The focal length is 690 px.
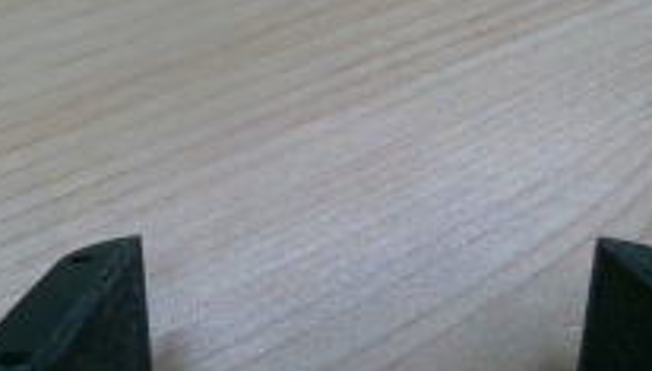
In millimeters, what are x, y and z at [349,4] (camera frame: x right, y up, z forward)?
(5, 39, 152)

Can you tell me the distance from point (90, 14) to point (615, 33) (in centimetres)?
11.1

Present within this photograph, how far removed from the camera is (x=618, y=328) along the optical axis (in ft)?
0.28

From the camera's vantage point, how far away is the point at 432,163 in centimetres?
12.9

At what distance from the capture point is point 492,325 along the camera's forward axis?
0.11 metres

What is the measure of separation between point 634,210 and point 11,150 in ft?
0.38

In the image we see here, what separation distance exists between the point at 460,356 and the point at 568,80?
0.211 ft

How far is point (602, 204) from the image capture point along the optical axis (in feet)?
0.41

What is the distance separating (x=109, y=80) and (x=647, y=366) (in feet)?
0.36

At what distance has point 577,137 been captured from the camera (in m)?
0.13

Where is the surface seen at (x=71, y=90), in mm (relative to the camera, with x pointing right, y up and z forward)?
(-51, 19, 137)

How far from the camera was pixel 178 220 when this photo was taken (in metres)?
0.12

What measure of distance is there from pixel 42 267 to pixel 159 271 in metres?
0.02

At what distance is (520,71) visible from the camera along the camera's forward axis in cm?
14.3

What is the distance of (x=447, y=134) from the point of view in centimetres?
13.3

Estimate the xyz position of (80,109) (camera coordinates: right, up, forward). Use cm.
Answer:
(-4.8, 1.5, 13.4)

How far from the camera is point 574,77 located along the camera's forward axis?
0.14 m

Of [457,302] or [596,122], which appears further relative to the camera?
[596,122]

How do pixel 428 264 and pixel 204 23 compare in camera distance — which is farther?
pixel 204 23

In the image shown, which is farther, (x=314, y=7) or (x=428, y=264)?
(x=314, y=7)

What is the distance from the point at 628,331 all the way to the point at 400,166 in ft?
0.18
